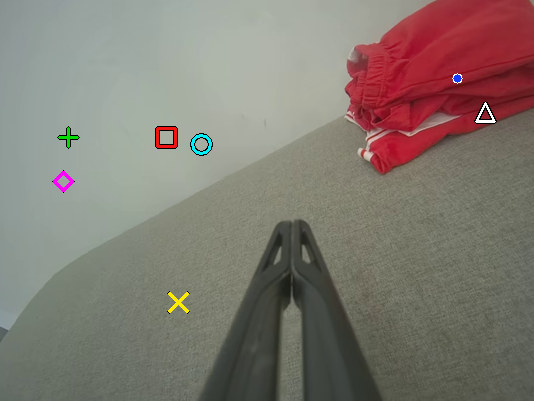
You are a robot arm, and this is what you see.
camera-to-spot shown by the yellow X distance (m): 0.26
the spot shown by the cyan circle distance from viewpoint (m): 0.57
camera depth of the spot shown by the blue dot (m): 0.19
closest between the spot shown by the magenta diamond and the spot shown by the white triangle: spot shown by the white triangle
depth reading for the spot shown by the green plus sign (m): 0.58
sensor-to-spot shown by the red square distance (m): 0.56
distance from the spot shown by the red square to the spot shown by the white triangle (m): 0.52
